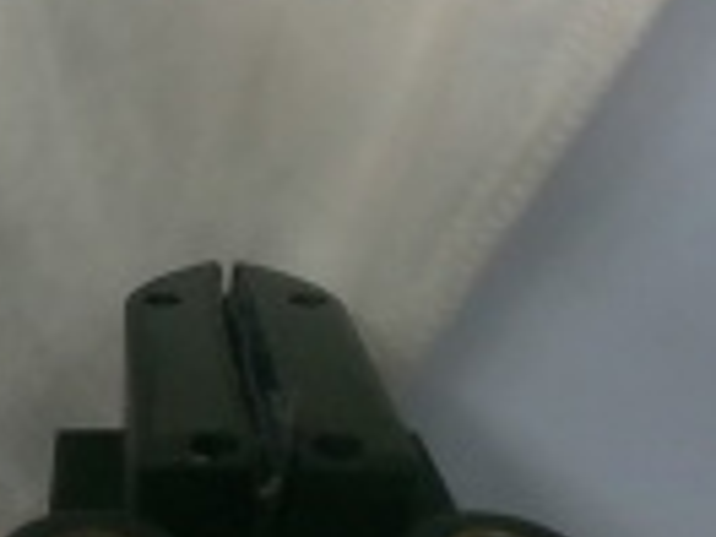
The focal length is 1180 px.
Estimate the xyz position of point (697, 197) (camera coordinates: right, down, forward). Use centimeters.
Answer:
(3.4, -0.7, 13.4)

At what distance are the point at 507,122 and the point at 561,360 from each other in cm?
2.7

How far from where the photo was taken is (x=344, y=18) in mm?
119

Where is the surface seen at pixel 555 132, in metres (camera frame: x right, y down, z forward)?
(0.017, -0.012, 0.116)

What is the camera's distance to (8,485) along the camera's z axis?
97mm

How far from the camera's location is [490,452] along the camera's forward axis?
11.8 centimetres

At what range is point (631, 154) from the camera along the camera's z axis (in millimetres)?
132

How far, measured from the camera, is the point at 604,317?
0.413ft

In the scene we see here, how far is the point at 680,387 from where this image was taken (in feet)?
0.408

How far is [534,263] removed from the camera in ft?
0.400

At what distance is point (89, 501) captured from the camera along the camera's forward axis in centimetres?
8.3

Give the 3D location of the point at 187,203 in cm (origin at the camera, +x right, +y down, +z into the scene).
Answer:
(-1.6, -0.6, 10.9)

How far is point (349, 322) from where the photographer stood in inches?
3.71

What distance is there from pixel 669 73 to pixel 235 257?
5.6 cm
